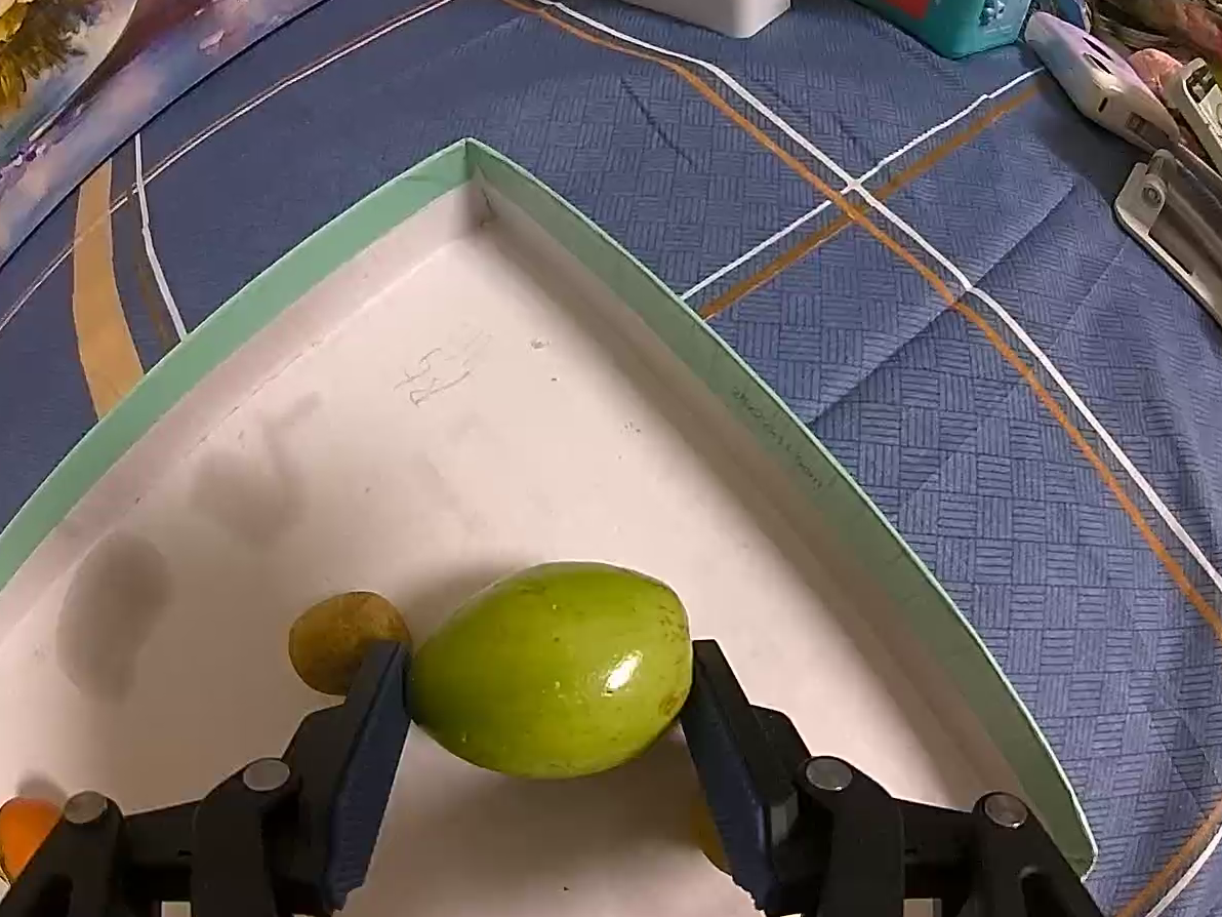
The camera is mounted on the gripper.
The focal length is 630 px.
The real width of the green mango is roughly 1.9 inches.
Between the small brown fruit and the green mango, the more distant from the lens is the small brown fruit.
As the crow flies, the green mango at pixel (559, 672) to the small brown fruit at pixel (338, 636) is 2.2 inches.
